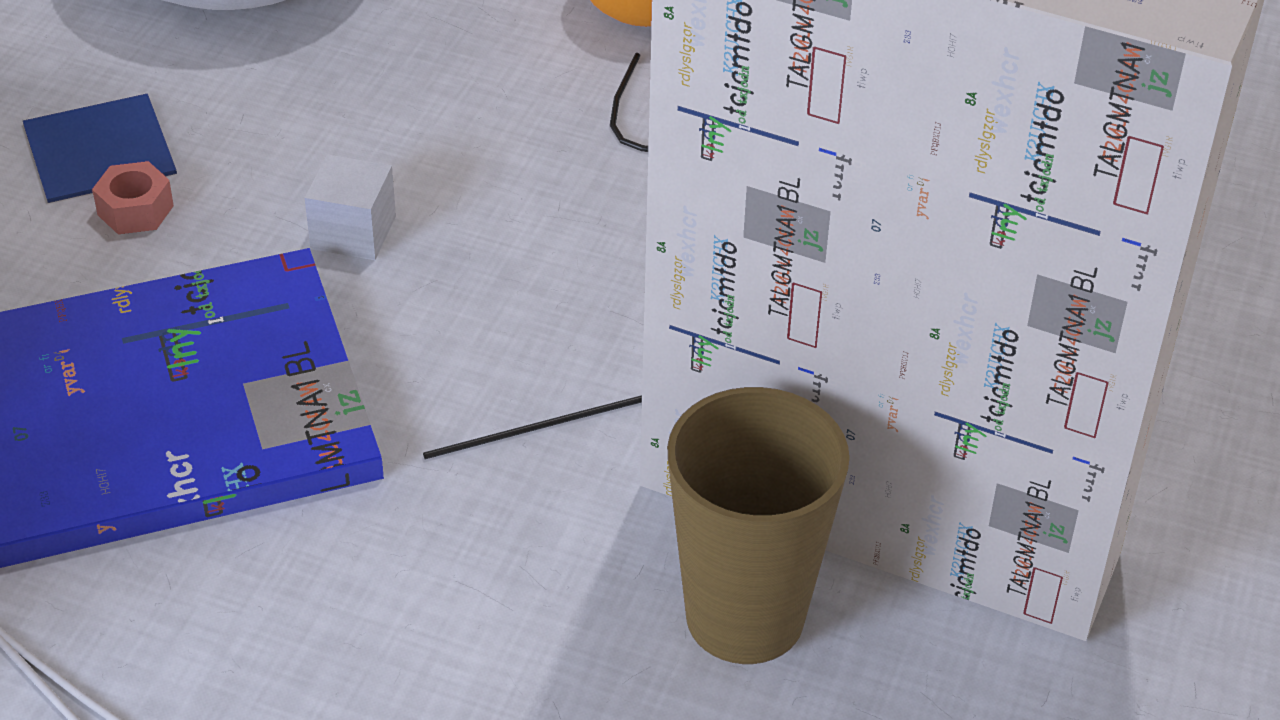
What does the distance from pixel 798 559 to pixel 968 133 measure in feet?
0.61

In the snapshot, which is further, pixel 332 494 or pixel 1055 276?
pixel 332 494

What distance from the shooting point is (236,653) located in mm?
930

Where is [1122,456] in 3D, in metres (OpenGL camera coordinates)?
(0.182, -0.036, -0.862)

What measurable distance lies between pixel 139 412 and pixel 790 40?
36.8 cm

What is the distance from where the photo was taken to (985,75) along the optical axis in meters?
0.77

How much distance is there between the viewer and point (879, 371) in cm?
88.7

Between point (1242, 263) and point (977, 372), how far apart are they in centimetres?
29.5

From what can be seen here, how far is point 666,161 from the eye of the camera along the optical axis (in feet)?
2.83

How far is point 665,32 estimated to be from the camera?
81.9 centimetres

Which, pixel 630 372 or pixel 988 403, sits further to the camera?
pixel 630 372

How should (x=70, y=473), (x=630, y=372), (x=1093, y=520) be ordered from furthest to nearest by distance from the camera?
(x=630, y=372), (x=70, y=473), (x=1093, y=520)

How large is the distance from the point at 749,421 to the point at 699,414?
2.5 centimetres

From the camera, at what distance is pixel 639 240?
1110mm

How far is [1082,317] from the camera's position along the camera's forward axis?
2.707 ft

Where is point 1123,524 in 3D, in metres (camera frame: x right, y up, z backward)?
(0.198, -0.067, -0.932)

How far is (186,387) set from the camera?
3.332ft
